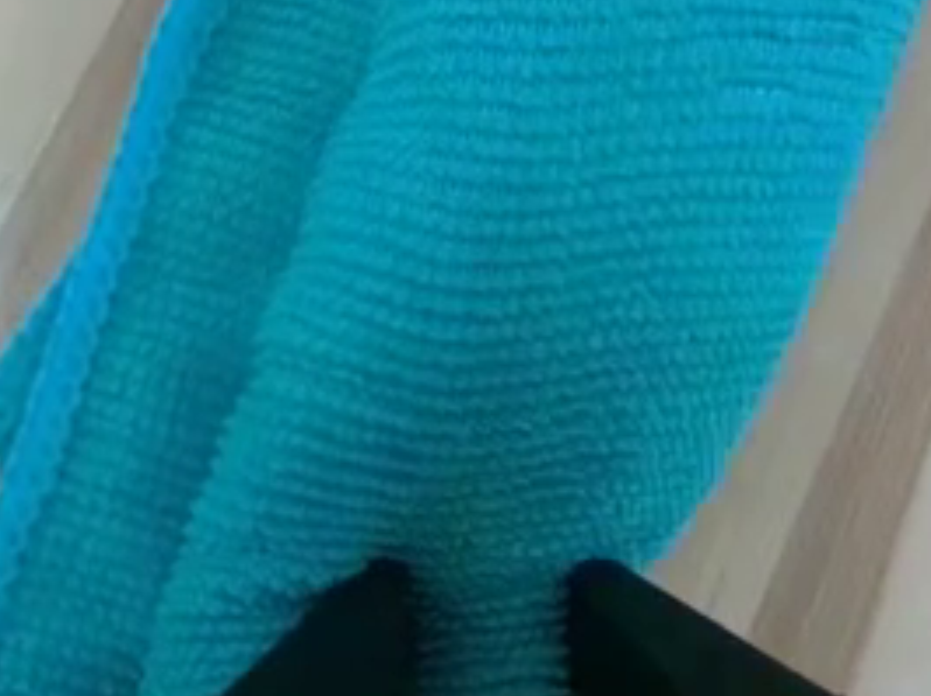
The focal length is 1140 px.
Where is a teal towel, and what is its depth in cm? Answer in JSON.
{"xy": [404, 337], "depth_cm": 9.9}
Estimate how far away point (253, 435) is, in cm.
10.2
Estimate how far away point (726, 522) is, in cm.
12.1
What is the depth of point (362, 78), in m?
0.109
